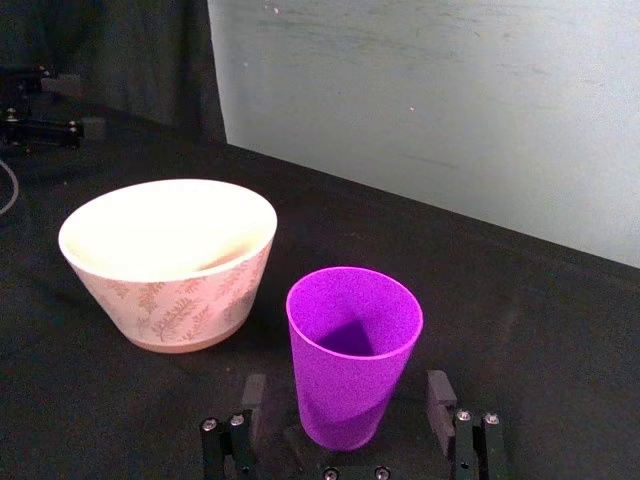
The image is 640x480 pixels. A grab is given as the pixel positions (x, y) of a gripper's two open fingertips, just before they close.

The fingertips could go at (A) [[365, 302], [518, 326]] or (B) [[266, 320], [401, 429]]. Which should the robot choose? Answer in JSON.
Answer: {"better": "B", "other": "finger_hits_object"}

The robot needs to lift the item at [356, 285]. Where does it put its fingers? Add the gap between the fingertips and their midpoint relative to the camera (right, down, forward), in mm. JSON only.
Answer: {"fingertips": [[266, 336], [433, 363]], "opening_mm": 85, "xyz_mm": [15, 55, 199]}

